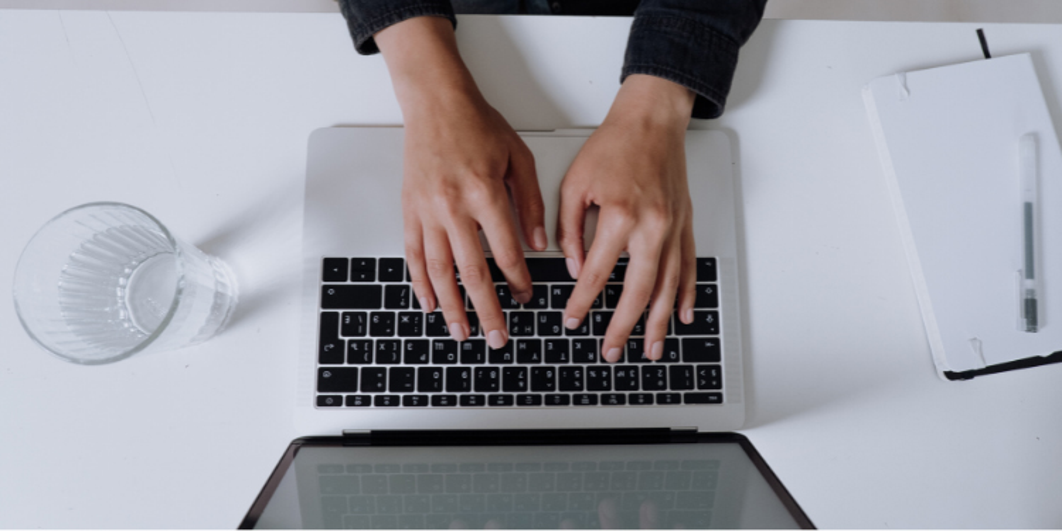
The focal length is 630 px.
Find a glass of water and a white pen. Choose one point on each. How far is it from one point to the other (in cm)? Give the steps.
Glass of water: at (116, 285), depth ≈ 43.0 cm
White pen: at (1028, 232), depth ≈ 43.9 cm
Difference across the image ≈ 63.0 cm
Depth difference = 43.9 - 43.0 = 0.9 cm
Total distance = √(difference across the image² + depth difference²) = √(63.0² + 0.9²) = 63.0 cm
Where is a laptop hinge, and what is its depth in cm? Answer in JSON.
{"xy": [518, 436], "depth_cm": 41.1}
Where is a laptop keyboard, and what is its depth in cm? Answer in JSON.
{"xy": [514, 373], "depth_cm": 42.1}
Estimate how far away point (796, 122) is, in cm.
47.2
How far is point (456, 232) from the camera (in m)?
0.422
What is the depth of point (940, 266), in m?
0.440
